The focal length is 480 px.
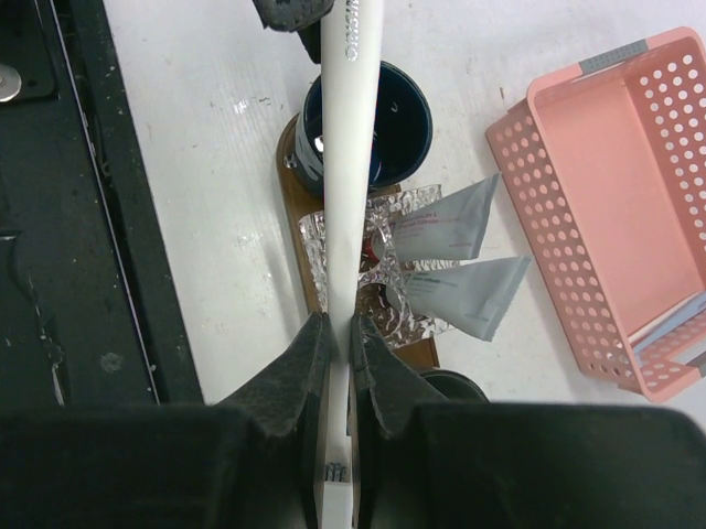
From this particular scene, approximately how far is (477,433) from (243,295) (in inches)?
14.91

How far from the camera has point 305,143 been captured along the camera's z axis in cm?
31.9

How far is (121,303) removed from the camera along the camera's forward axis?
37.2 centimetres

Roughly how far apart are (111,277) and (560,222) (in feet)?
1.24

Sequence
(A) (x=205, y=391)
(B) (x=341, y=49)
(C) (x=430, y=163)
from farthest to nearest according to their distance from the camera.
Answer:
(C) (x=430, y=163)
(A) (x=205, y=391)
(B) (x=341, y=49)

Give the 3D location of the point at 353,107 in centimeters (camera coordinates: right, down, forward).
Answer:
(0.0, -3.9, 12.0)

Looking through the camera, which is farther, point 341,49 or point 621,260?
point 621,260

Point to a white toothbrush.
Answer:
(350,132)

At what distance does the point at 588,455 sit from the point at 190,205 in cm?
39.4

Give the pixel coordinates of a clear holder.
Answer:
[398,320]

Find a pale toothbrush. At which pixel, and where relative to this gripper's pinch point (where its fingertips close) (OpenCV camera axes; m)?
(673,319), offset (0.337, 0.039, 0.345)

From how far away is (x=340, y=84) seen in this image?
0.389ft

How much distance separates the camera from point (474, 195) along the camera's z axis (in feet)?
0.88

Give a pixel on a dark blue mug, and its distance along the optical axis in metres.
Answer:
[403,120], 0.353 metres

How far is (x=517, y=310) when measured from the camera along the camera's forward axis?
0.47 metres

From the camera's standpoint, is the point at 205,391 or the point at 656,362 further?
the point at 656,362

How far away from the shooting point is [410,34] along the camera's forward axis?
45.7 cm

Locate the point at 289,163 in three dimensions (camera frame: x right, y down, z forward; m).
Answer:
(-0.051, -0.081, 0.384)

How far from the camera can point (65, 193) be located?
1.194 ft

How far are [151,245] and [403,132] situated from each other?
218 millimetres

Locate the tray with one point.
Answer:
[295,209]

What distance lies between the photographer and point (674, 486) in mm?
30
